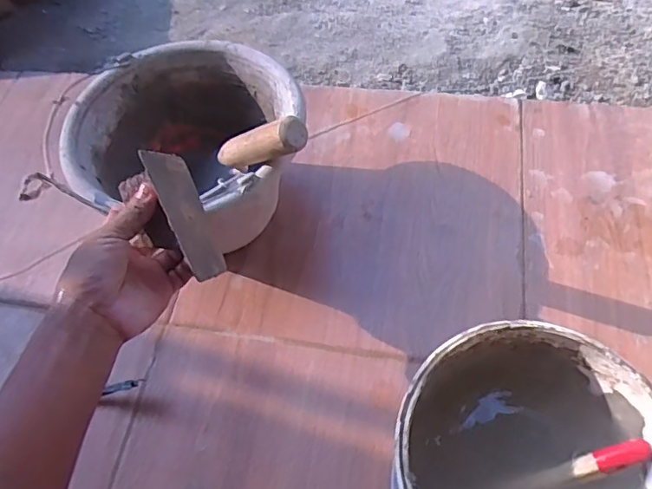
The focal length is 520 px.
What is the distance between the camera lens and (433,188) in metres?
0.657

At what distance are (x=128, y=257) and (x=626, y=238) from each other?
539 mm

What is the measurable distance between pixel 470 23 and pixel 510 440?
2.233 ft

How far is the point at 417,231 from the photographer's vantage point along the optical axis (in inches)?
24.88

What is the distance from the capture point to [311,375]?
21.98 inches

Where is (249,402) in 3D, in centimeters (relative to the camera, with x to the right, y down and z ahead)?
(-8.1, 16.7, 55.1)

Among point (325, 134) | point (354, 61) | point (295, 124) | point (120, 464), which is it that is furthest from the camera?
point (354, 61)

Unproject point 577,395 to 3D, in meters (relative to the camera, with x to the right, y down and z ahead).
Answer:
(0.199, 0.120, 0.413)

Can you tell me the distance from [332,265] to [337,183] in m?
0.115

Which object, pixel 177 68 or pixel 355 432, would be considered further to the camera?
pixel 177 68

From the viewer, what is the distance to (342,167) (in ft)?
2.221

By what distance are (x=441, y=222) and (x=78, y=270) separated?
41.2cm

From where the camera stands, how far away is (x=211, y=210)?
0.476m

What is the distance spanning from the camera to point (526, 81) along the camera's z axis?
0.788m

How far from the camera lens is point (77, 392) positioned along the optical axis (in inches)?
13.44

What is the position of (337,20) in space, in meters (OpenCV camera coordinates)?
(0.020, -0.379, 0.883)

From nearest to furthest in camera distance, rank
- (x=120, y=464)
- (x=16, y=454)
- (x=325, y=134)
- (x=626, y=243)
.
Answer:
(x=16, y=454) < (x=120, y=464) < (x=626, y=243) < (x=325, y=134)

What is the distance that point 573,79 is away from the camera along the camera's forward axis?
78.7cm

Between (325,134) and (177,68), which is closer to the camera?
(177,68)

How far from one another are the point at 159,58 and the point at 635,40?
0.705 m

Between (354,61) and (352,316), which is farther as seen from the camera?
(354,61)

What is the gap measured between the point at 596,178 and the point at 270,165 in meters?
0.411

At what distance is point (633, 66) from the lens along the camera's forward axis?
2.567 ft
